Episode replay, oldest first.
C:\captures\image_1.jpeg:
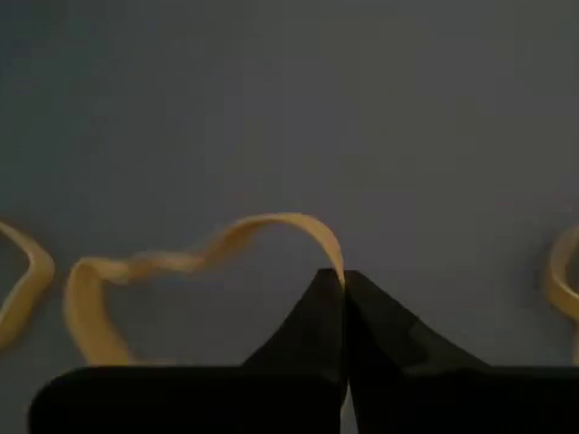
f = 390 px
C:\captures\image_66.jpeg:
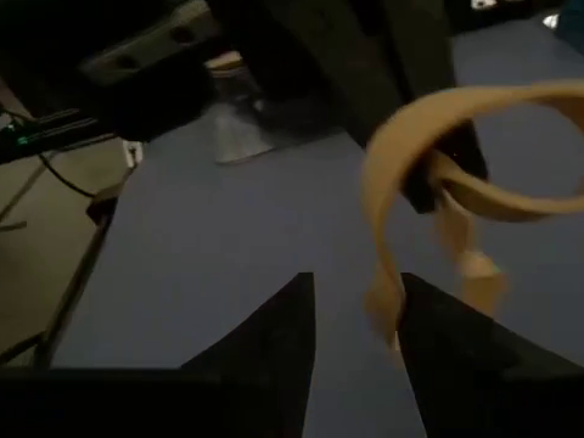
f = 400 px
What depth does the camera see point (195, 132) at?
45.4 cm.

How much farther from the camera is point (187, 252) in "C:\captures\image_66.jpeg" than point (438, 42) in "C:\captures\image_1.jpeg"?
5.7 cm.

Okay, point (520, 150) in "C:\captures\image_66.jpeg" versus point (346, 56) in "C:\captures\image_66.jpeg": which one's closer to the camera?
Point (346, 56) in "C:\captures\image_66.jpeg".

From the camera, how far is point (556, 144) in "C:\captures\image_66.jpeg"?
26.8 cm.

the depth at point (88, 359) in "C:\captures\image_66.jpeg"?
25.0 cm.

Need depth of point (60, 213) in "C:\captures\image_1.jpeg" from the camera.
20.7 cm.

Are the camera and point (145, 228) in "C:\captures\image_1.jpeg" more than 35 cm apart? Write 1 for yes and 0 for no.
0

